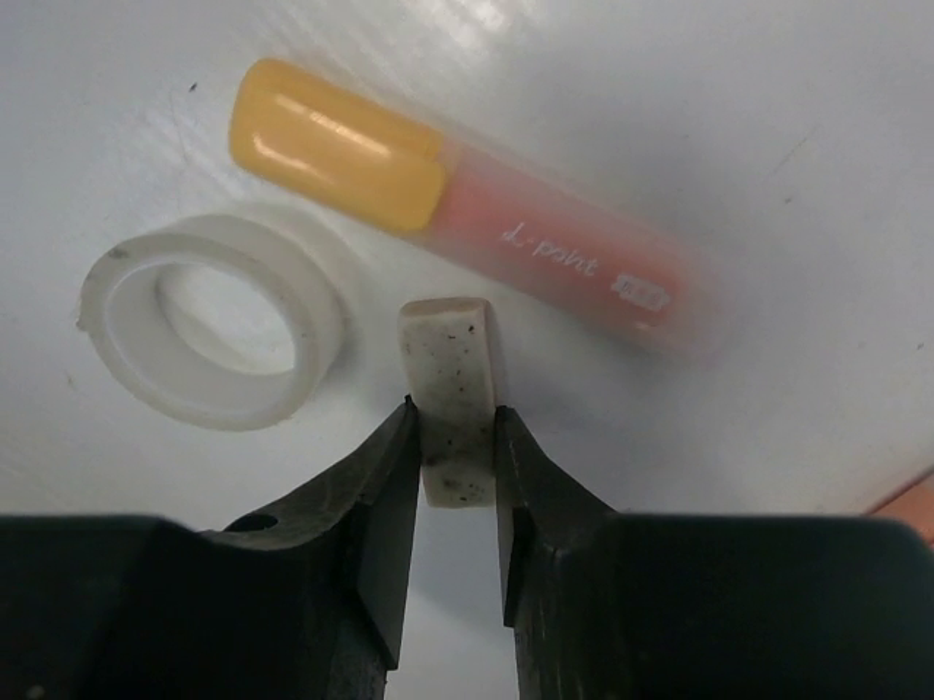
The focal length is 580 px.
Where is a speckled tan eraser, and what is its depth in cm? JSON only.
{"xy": [450, 349], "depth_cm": 13.3}
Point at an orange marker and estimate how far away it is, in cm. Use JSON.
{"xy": [454, 225], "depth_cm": 12.0}
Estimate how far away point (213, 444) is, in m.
0.16
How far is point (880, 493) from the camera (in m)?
0.15
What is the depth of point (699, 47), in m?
0.11
